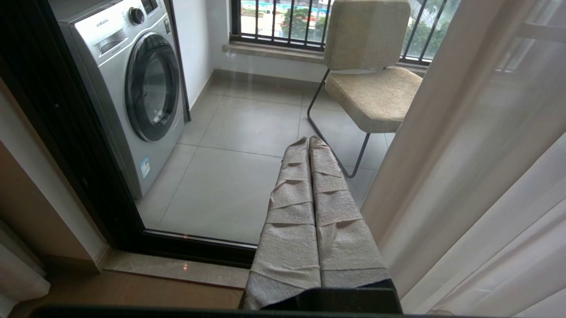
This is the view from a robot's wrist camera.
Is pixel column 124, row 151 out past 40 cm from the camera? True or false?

True.

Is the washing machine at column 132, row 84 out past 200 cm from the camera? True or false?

False.

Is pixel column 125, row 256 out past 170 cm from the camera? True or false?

False.

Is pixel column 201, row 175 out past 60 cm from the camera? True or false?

True.

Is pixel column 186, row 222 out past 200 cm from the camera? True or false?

False.

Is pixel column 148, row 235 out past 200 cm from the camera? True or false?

False.

